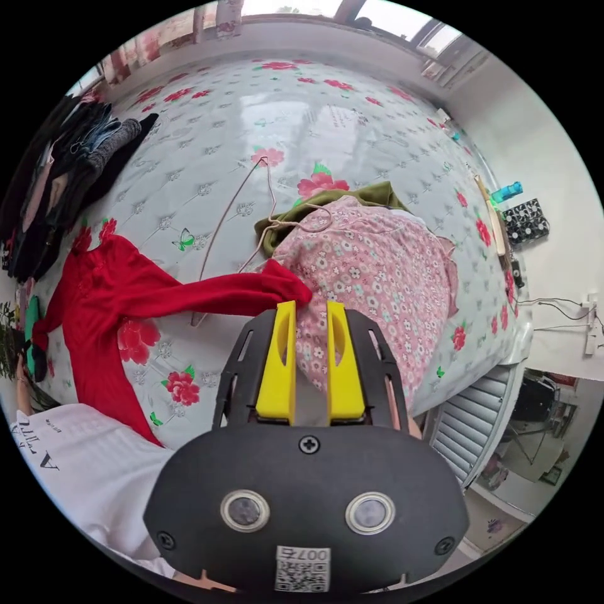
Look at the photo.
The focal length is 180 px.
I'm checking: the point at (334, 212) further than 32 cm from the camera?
no
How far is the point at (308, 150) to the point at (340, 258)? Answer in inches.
15 in
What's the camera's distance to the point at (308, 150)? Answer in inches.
14 in
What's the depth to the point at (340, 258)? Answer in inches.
8 in
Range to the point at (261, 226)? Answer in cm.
30 cm
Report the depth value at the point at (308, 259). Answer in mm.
209 mm
